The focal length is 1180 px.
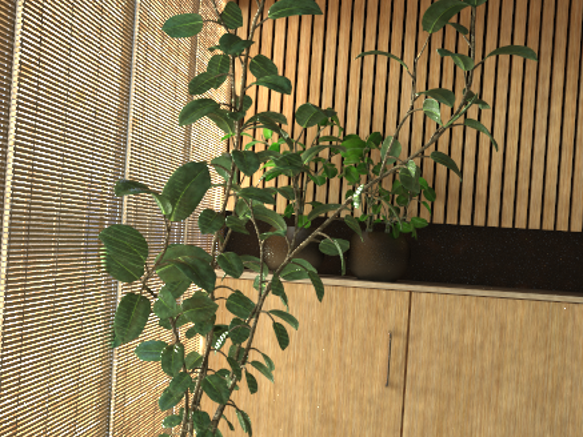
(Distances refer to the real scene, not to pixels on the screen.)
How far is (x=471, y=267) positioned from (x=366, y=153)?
105 cm

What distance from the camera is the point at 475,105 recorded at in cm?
741

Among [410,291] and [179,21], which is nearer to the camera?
[179,21]

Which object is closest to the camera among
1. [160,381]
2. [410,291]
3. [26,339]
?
[26,339]

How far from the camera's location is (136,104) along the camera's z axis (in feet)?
16.0

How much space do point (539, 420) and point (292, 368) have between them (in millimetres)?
1378

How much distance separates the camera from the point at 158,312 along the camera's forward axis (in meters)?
4.51

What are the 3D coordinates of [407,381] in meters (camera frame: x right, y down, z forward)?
(0.65, 0.92, 6.81)

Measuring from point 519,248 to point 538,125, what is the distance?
771mm

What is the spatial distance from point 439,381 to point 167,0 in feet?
9.06

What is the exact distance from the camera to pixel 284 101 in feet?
24.6

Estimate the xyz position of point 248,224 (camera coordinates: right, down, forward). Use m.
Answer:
(-0.28, 0.04, 7.71)

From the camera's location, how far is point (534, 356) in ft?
22.2

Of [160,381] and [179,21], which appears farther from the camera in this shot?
[160,381]

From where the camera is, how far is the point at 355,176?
23.3ft

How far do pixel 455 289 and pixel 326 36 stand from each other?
6.35 ft

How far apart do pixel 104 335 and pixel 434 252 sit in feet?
11.5

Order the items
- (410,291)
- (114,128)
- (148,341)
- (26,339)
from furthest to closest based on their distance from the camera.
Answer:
(410,291) > (148,341) > (114,128) > (26,339)

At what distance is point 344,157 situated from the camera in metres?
7.46

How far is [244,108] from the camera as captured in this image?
4765 millimetres

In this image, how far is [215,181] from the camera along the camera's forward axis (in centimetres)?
710

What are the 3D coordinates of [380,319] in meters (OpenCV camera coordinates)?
(0.50, 0.57, 6.82)

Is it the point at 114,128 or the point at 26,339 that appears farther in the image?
the point at 114,128
